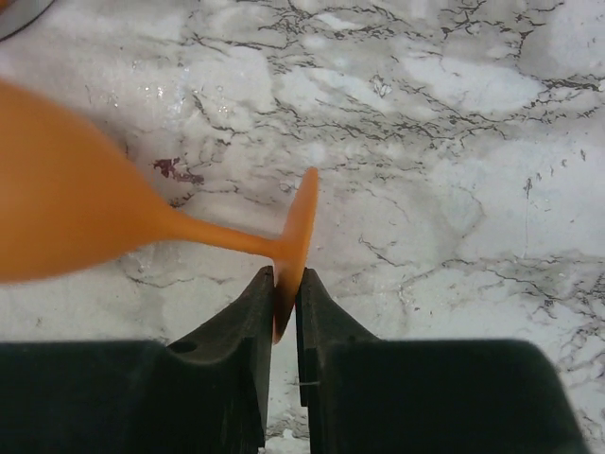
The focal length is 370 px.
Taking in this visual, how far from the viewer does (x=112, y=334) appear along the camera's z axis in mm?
198

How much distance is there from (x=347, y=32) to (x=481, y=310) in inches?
6.68

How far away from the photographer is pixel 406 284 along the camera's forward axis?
208 millimetres

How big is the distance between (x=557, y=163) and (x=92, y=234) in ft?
0.772

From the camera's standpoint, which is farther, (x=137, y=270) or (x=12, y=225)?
(x=137, y=270)

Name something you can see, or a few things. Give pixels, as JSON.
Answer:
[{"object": "orange wine glass", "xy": [65, 208]}]

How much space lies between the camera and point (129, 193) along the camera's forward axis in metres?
0.156

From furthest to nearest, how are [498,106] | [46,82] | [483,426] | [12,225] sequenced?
[498,106] > [46,82] > [12,225] > [483,426]

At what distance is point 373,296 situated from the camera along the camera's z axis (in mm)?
208

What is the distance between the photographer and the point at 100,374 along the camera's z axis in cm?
3.3

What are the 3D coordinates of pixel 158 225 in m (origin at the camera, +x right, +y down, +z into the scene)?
(-0.066, -0.002, 0.165)

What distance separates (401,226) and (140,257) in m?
0.139

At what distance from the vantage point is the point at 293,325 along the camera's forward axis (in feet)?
0.676

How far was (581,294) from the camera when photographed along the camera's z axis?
0.720 ft

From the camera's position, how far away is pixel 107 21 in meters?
0.170

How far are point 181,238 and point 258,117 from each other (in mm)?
70

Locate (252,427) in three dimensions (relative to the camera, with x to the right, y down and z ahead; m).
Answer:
(-0.012, 0.045, 0.084)
